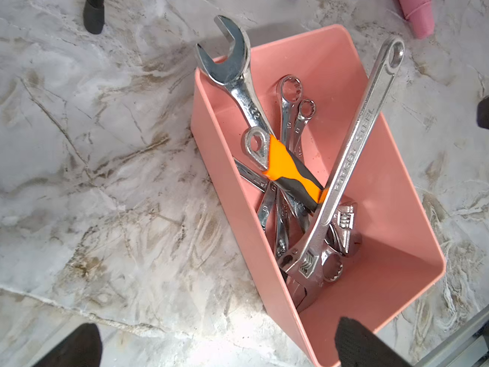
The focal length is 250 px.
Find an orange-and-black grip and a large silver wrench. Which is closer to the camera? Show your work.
Orange-and-black grip: pixel (286, 171), depth ≈ 19.6 cm
Large silver wrench: pixel (301, 262), depth ≈ 22.7 cm
Depths: 19.6 < 22.7
Closer to the camera: orange-and-black grip
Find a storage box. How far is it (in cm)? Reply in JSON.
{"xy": [398, 264], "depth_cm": 24.4}
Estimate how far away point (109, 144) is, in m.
0.235
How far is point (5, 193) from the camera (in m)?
0.207
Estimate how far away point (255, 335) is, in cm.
25.3
